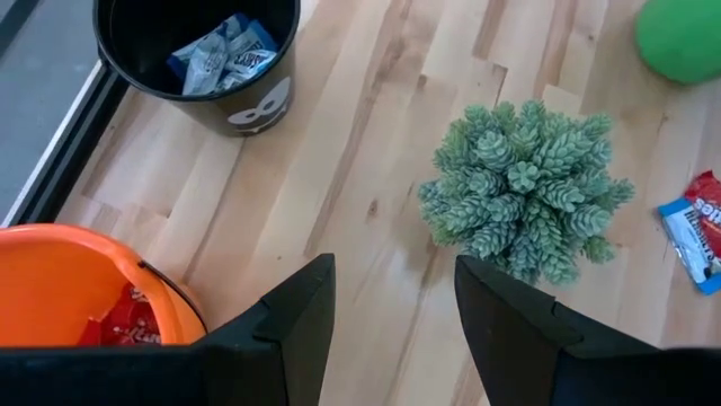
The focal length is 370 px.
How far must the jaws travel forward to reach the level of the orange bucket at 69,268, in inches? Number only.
4.9

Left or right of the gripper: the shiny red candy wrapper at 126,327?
left

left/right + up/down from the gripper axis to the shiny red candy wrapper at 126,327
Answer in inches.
left 7.8, then down 5.2

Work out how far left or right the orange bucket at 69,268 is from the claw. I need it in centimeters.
left 21.6

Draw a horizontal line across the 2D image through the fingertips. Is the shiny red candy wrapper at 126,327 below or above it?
below

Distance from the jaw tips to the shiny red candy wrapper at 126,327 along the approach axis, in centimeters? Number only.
13.8

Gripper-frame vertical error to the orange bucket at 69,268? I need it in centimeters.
down 7.2

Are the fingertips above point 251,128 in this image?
no

